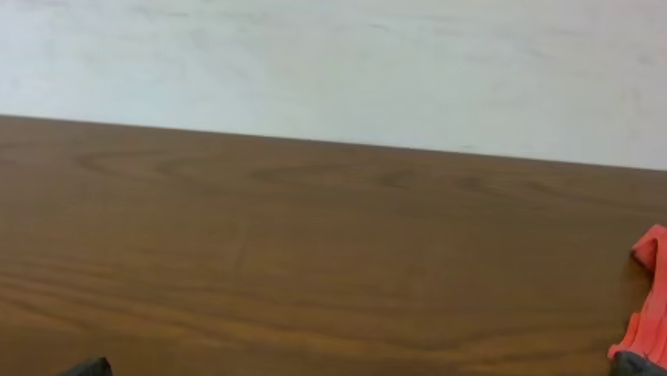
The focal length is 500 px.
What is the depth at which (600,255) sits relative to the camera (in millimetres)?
423

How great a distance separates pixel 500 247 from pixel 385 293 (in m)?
0.126

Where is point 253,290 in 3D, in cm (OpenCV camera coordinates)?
(-5.9, 7.7, 37.0)

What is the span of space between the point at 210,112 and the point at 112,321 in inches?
13.40

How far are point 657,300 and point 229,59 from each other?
49.1 centimetres

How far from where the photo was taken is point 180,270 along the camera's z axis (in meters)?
0.387

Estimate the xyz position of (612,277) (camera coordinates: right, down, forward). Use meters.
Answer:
(0.231, 0.074, 0.397)

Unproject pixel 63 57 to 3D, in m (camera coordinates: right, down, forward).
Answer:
(-0.324, -0.156, 0.620)

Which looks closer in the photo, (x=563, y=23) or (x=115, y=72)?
(x=563, y=23)

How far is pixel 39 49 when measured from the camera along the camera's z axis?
61.9 centimetres

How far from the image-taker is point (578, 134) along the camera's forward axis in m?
0.574

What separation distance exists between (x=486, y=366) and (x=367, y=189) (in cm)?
23.9

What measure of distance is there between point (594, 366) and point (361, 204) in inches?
9.71

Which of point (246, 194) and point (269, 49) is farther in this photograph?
point (269, 49)

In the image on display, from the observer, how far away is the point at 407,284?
0.381 meters

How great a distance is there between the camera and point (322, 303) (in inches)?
14.17

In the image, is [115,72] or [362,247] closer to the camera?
[362,247]

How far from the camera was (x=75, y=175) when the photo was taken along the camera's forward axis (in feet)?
1.691

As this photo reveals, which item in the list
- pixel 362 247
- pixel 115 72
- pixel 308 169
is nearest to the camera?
pixel 362 247

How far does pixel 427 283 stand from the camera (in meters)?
0.383

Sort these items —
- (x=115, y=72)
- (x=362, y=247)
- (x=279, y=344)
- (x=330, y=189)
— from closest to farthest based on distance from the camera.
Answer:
(x=279, y=344) < (x=362, y=247) < (x=330, y=189) < (x=115, y=72)

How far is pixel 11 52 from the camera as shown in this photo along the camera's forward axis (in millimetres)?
627

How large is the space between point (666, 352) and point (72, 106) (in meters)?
0.679
